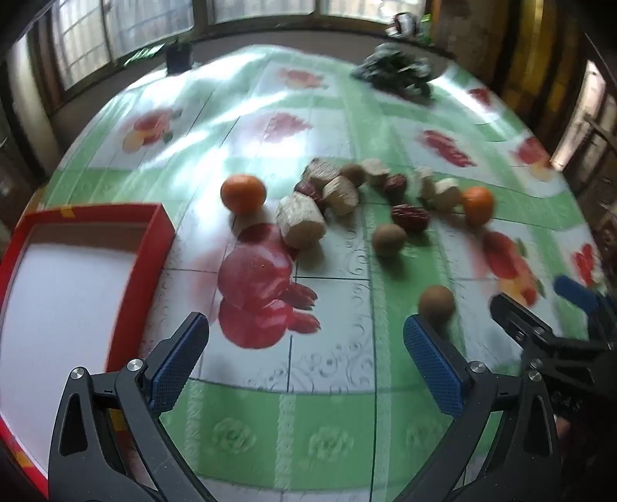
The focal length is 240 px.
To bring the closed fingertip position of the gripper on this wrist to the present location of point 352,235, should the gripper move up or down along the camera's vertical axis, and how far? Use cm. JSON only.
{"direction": "up", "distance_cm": 4.6}

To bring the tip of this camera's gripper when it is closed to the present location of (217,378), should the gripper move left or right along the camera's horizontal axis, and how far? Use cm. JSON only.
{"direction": "left", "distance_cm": 4.6}

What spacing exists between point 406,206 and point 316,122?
0.187 m

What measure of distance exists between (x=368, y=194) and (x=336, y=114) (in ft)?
0.612

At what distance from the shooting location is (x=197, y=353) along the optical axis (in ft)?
0.304

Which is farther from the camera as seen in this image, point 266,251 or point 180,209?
point 180,209

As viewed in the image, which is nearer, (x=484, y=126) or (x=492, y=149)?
(x=492, y=149)

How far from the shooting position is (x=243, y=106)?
305 mm

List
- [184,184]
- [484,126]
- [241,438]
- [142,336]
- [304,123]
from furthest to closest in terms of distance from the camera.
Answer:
[484,126], [304,123], [184,184], [142,336], [241,438]

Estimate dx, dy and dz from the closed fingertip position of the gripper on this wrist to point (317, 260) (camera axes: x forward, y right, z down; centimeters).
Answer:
(2.2, 0.8, -2.9)

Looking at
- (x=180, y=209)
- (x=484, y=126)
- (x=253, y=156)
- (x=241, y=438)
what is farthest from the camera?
(x=484, y=126)

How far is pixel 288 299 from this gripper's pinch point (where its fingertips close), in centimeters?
1.3

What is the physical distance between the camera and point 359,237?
16.5 cm

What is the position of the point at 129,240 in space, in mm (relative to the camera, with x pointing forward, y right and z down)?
(153, -141, -9)

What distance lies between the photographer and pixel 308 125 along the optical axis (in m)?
0.272

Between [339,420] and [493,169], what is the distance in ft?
1.187

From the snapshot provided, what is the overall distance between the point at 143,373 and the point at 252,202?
128 mm

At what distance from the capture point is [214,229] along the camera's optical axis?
0.548 feet

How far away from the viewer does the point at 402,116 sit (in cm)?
32.4

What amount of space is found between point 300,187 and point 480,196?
0.153m

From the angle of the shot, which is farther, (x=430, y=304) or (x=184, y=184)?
(x=184, y=184)

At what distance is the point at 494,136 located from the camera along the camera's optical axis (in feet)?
0.983

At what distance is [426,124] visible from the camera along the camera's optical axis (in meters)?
0.314

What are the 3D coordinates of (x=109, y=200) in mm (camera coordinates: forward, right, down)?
(194, -219, -58)

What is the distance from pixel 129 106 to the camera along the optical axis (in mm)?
262

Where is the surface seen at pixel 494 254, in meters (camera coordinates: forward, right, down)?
(0.159, 0.165, 0.002)
